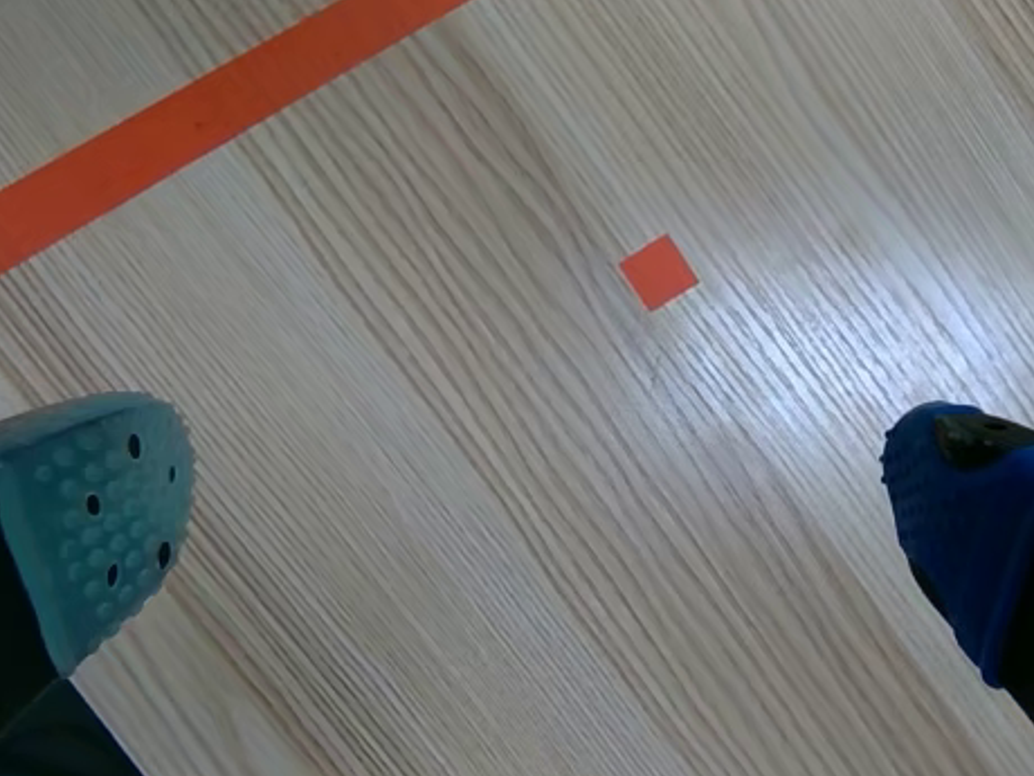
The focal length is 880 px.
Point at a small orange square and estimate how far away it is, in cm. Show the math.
Pixel: (659, 273)
Edges: (643, 247), (673, 297)
Span in the image = sqrt((673 - 643)**2 + (297 - 247)**2) = 58 px
Actual span ~ 1.9 cm
Depth = focal length * actual span / span in the image = 880 * 1.9 / 58 = 28.8 cm
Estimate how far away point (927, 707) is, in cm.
30.0
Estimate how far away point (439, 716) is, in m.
0.26
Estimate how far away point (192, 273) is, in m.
0.26
